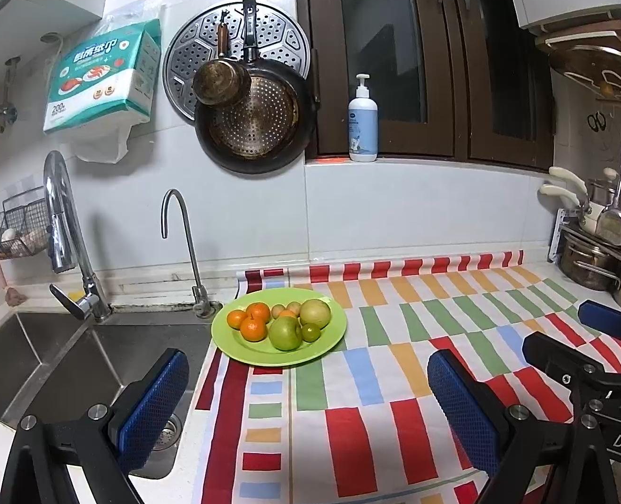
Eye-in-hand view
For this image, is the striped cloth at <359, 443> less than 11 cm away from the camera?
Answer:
no
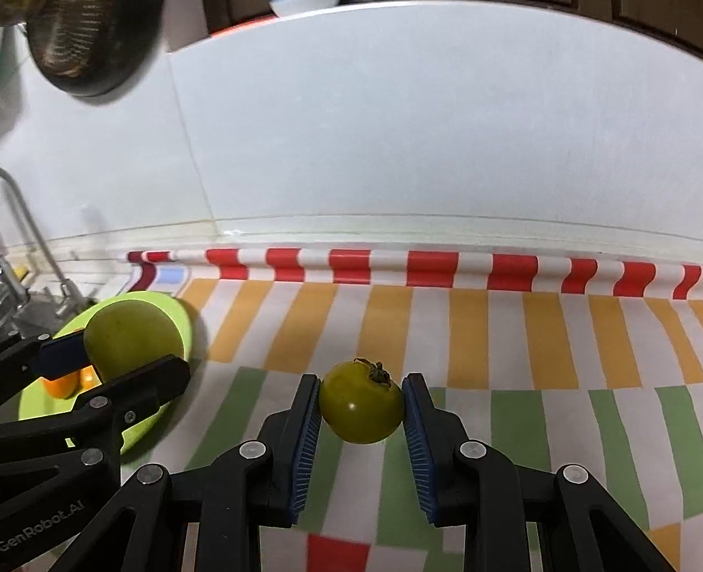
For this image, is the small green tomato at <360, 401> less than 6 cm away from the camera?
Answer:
no
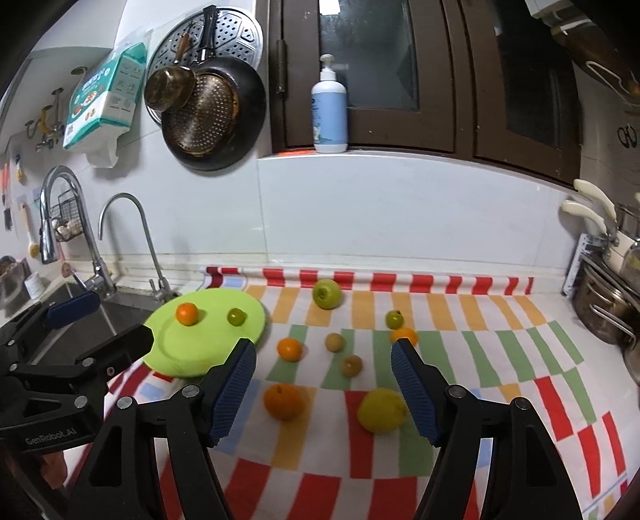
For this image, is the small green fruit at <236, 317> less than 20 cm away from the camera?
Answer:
no
